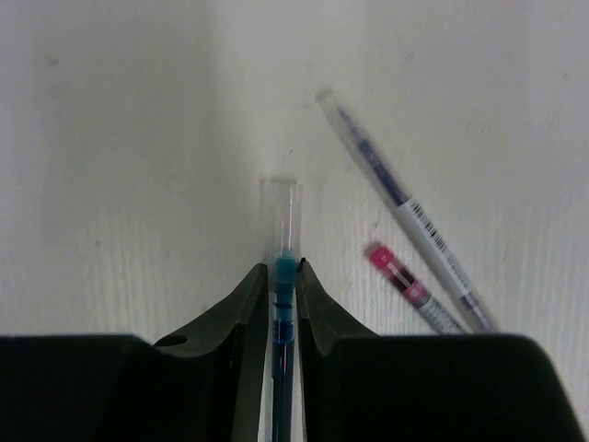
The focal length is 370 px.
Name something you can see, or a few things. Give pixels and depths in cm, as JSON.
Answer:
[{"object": "blue pen", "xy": [282, 304], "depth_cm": 14.8}, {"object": "pink-tipped pen", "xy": [403, 285], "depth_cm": 15.5}, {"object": "barcode", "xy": [431, 231], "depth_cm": 15.6}]

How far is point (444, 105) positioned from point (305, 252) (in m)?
0.08

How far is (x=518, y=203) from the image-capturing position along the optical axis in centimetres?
15.7

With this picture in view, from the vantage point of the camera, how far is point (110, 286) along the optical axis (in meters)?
0.15

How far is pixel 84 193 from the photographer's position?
0.14 meters

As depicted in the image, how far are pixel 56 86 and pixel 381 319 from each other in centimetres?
16.2

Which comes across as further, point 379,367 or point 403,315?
point 403,315

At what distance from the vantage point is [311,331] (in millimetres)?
78

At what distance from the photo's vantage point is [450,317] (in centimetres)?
16.0

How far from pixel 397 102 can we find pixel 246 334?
0.370 feet

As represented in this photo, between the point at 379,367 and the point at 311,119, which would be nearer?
the point at 379,367

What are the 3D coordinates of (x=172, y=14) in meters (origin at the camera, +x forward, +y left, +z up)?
(0.138, 0.047, 0.080)

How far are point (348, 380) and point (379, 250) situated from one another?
0.13 m

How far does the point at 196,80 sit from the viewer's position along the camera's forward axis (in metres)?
0.14

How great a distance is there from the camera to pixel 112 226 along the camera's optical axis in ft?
0.48

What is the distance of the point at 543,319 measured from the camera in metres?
0.17

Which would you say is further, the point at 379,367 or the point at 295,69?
the point at 295,69

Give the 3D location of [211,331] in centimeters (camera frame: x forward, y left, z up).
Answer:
(8.0, 1.9, -2.4)
